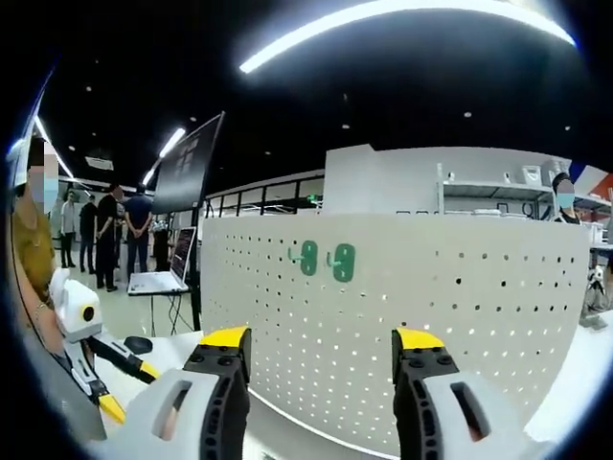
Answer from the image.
Measured from the camera, the surface at (453,115) is one hundred seventy-four centimetres away.
Measured from the camera, the surface at (175,119) is two hundred fifteen centimetres away.
Seen from the camera, the surface at (321,106) lies at a depth of two hundred twenty centimetres.
The straight-line distance between the surface at (175,119) and the surface at (350,69) is two hundred fifty-nine centimetres.
Comparing the surface at (235,285) with the surface at (178,130), the nearer to the camera is the surface at (235,285).
From the camera's viewpoint, the farther of the surface at (350,69) and the surface at (389,163) is the surface at (389,163).
The direct distance between the surface at (453,115) and the surface at (235,285) works out to two hundred seventy-six centimetres.
